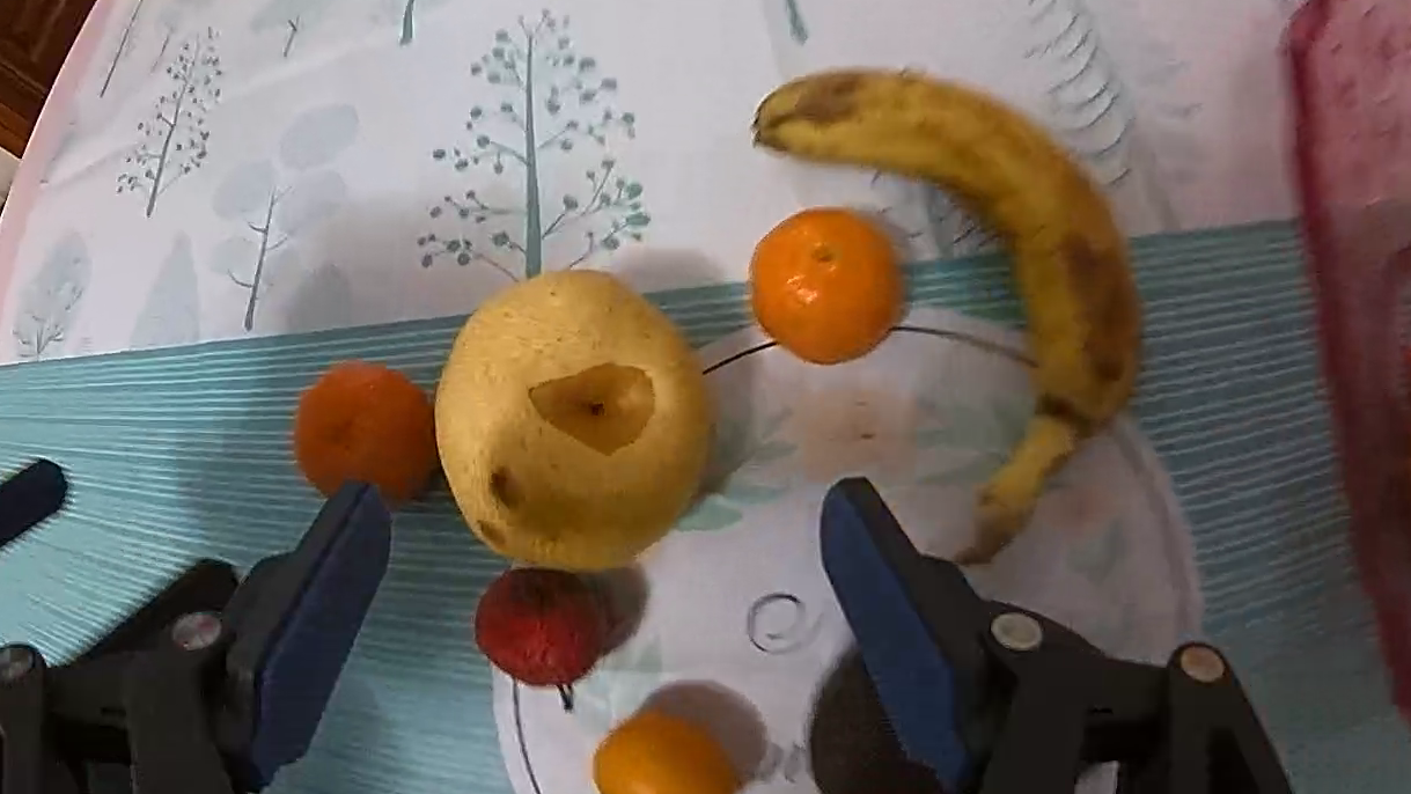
Real-world size check: the small mandarin or the big yellow pear, which is smaller?
small mandarin
Seen from the wrist camera, is moving the big yellow pear toward the white plate at pixel (1114, 534) a move to the right or to the left?
right
in this photo, which way does the big yellow pear have to slide to end up at the small mandarin: right or left?
right
Say whether the dark avocado appears up or down from the white plate at pixel (1114, 534) in the image.
down
In terms of the image's left and right, which way does the dark avocado go to reach the big yellow pear?
left
With the spotted banana as reference, answer right or left: where is the big yellow pear in the image?
left
